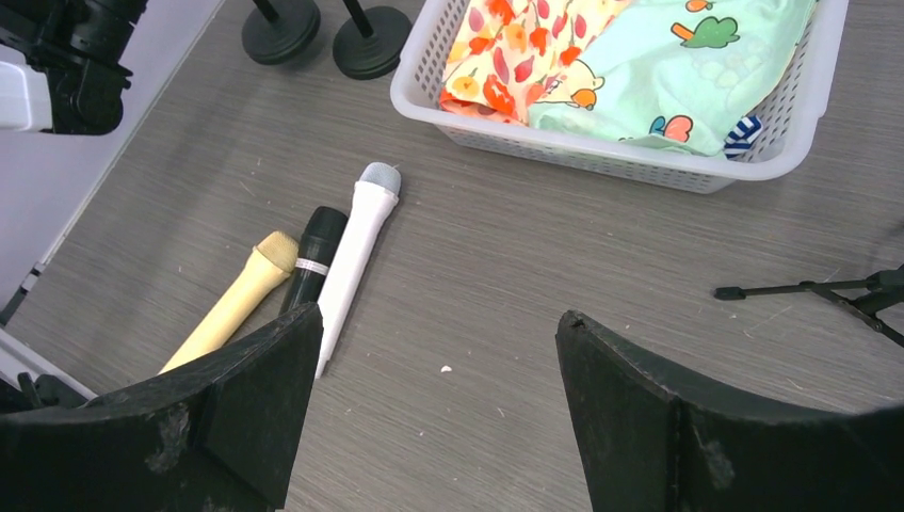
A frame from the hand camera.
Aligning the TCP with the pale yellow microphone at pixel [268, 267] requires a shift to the left.
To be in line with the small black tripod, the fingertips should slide 29.2 cm to the right.
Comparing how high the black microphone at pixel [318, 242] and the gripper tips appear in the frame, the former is higher.
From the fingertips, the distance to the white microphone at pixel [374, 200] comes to 34.7 cm.
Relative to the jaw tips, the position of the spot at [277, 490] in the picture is lower.
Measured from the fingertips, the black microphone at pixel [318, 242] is 35.8 cm away.
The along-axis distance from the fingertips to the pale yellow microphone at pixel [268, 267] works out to 22.4 cm.
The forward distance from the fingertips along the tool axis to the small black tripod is 9.9 cm.
